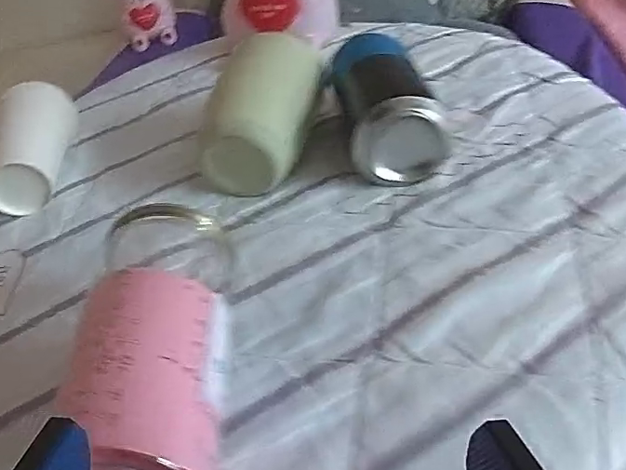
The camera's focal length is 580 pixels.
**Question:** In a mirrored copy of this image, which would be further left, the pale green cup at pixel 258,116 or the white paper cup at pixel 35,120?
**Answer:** The pale green cup

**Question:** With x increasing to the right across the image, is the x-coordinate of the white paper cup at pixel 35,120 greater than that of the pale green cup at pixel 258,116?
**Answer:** No

